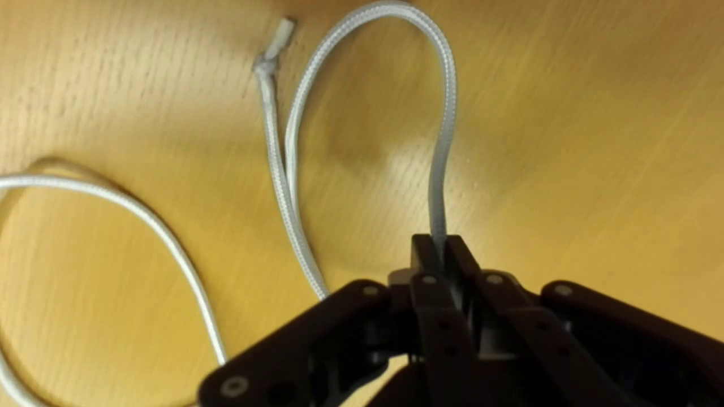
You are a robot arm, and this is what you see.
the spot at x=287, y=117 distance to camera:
22 centimeters.
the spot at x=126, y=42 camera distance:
19 centimeters.
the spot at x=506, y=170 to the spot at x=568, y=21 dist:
8 centimeters.
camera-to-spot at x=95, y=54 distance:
19 centimeters.
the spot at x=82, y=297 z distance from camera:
24 centimeters.
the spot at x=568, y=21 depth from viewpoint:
21 centimeters.
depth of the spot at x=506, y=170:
24 centimeters.
